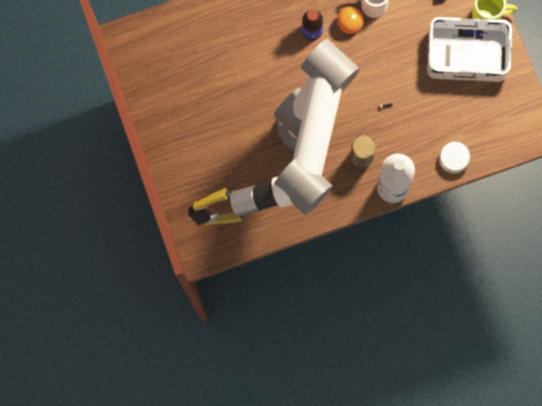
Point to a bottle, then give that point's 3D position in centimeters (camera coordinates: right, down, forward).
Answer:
(312,24), at (11.6, -49.2, 442.3)

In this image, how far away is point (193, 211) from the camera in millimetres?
4220

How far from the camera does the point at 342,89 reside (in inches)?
164.34

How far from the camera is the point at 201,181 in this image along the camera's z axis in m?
4.470

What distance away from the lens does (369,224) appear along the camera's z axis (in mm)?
5290

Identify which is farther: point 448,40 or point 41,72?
point 41,72

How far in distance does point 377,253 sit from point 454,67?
0.951 metres

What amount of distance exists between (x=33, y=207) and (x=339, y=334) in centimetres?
109.8

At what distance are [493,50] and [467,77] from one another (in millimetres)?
119

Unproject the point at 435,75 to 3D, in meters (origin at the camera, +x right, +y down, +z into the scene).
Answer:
(0.461, -0.357, 4.481)

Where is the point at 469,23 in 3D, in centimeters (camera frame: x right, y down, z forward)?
(55.5, -50.3, 447.7)

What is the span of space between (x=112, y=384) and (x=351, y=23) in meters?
1.511

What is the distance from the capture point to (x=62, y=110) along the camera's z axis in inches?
211.91

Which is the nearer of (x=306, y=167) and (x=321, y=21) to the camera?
(x=306, y=167)

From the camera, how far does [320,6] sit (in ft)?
14.952

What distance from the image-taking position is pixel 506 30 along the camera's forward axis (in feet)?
14.775

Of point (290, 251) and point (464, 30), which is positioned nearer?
point (464, 30)

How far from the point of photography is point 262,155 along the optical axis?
14.700 feet
